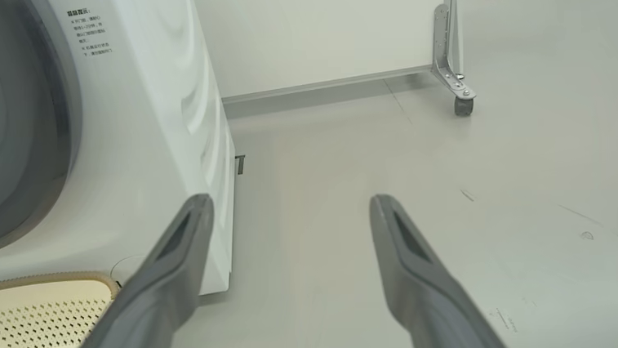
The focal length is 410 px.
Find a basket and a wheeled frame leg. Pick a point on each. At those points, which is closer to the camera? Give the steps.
Basket: pixel (5, 334), depth ≈ 59.0 cm
Wheeled frame leg: pixel (451, 78), depth ≈ 104.3 cm
Depths: 59.0 < 104.3
Closer: basket
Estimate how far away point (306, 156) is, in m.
0.971
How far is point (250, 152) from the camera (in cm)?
101.7
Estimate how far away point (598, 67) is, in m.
1.099
